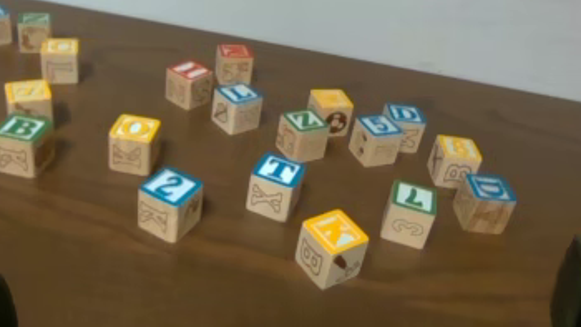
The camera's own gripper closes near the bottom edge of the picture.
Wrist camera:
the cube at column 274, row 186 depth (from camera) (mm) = 350
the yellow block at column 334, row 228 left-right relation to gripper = right
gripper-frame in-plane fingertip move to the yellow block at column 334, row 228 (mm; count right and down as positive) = [31, 114]
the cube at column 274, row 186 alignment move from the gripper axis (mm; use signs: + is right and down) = [-4, 110]
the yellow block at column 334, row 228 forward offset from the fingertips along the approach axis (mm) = 190
